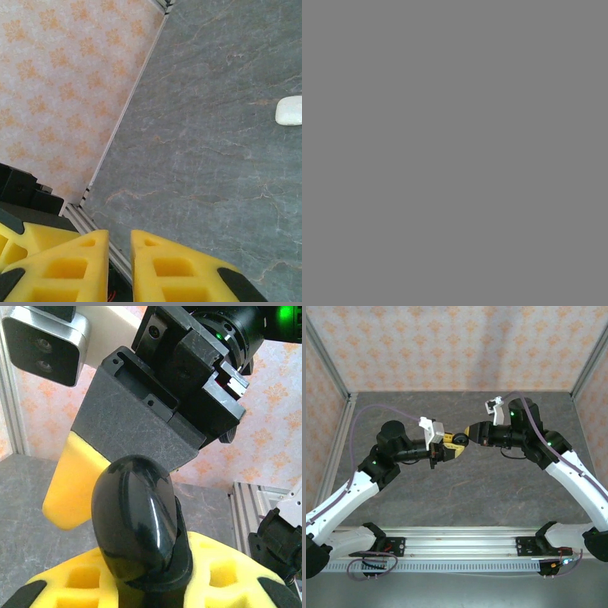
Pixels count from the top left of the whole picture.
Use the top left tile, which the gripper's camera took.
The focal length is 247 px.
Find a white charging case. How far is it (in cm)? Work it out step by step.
Pixel: (294, 110)
Opposite edges: (293, 95), (293, 125)
Size in the image = 125 - 95 = 30 px
Actual size ≈ 4.6 cm
Distance = focal length × actual size / size in the image = 247 × 4.6 / 30 = 37.9 cm
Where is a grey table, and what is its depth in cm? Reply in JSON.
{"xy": [211, 189], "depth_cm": 44.7}
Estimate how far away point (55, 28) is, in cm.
65.5
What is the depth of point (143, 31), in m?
0.80
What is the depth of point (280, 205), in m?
0.36
